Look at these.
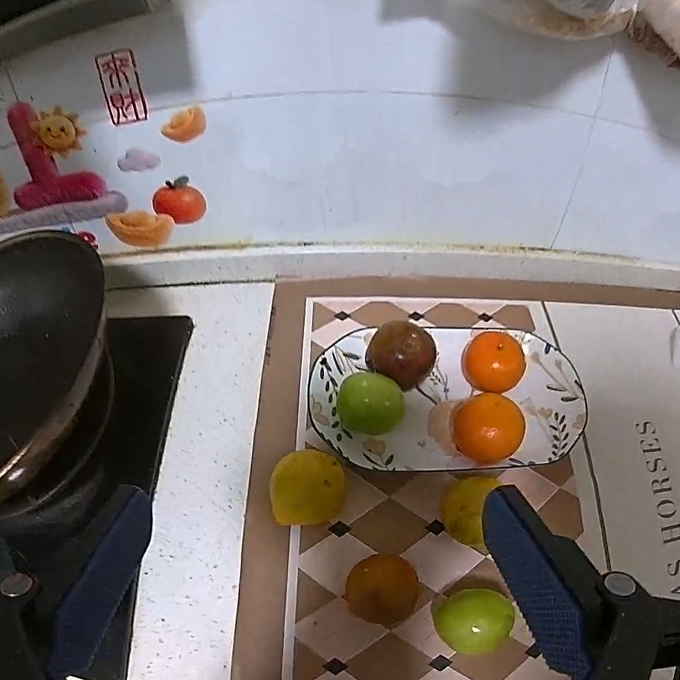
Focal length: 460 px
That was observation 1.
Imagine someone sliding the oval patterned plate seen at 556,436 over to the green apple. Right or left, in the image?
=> left
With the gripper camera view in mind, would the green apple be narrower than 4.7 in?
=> yep
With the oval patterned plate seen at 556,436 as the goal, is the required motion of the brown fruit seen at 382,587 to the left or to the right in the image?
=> right
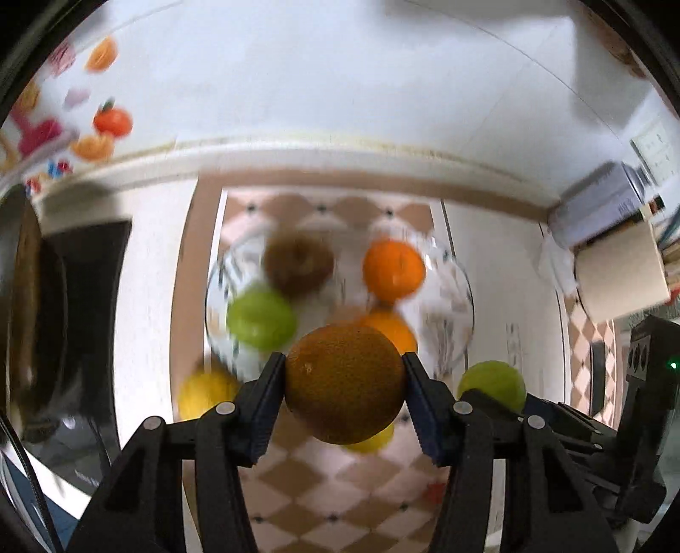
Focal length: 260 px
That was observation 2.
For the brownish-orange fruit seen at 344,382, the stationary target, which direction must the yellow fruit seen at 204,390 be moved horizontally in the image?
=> right
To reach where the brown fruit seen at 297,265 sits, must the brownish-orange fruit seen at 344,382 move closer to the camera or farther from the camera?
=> farther
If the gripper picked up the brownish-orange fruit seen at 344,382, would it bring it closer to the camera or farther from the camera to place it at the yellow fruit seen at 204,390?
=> farther
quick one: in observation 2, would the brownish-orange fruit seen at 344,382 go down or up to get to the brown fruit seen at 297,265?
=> up
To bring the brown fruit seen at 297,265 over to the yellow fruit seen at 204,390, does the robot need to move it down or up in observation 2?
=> down
